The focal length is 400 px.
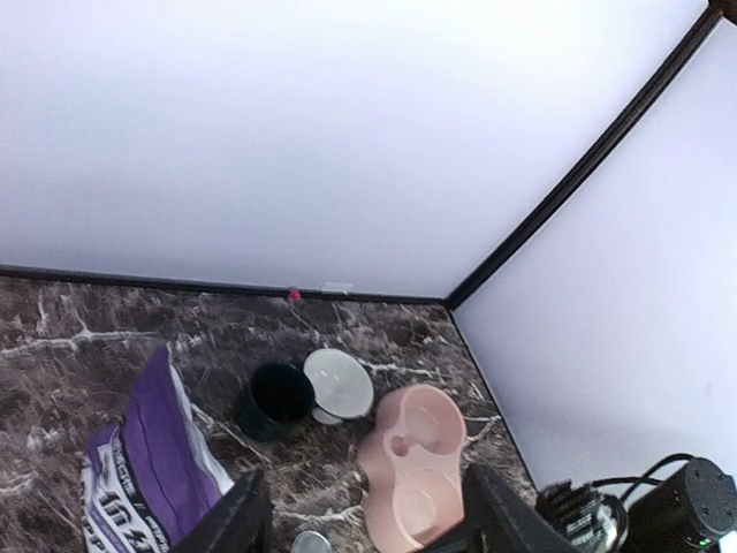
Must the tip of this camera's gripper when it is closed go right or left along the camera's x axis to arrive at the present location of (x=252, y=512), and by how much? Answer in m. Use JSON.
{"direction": "left", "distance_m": 0.025}

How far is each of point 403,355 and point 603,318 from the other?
0.414 meters

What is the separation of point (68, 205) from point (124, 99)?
0.170 metres

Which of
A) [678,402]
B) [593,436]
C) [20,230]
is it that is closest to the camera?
[20,230]

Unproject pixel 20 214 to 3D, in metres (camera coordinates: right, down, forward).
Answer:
(-0.450, -0.084, 0.386)

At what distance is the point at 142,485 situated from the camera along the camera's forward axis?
7.00 inches

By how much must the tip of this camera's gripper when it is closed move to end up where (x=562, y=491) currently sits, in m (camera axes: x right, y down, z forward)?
(0.089, 0.042, 0.052)

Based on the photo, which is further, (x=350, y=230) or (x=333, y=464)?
(x=350, y=230)

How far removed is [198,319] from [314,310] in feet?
0.709

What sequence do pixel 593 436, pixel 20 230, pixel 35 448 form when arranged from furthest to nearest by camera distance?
pixel 593 436 → pixel 20 230 → pixel 35 448

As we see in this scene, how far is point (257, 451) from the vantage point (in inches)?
18.78

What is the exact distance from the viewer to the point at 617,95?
0.595 metres

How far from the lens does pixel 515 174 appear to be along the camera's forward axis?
0.691 meters

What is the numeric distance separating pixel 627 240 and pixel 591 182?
148 mm

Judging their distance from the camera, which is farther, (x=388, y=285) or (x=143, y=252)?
(x=388, y=285)

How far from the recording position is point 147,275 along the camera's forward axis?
565 millimetres

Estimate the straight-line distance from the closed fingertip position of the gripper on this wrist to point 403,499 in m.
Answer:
0.519

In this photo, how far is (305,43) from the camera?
385 millimetres

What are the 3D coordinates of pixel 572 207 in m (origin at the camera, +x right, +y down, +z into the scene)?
(0.461, -0.151, 0.759)

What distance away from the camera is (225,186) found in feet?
1.639

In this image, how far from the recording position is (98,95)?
0.334m

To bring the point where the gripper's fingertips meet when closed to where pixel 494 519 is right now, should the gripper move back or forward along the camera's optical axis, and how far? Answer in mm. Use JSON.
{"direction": "back", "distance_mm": 26}

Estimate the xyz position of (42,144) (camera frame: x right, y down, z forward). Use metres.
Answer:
(-0.370, -0.155, 0.340)

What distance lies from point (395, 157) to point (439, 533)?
1.893ft

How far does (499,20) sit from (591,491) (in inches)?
20.77

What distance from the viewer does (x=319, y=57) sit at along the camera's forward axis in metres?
0.404

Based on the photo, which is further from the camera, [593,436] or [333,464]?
[593,436]
